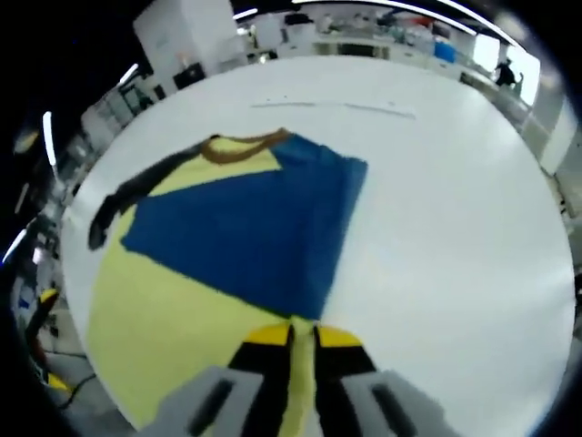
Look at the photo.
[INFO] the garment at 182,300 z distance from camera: 15 centimetres.
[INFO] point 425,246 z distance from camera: 14 centimetres.
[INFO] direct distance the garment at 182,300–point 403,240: 20 centimetres.
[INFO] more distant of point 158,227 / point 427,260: Point 158,227.
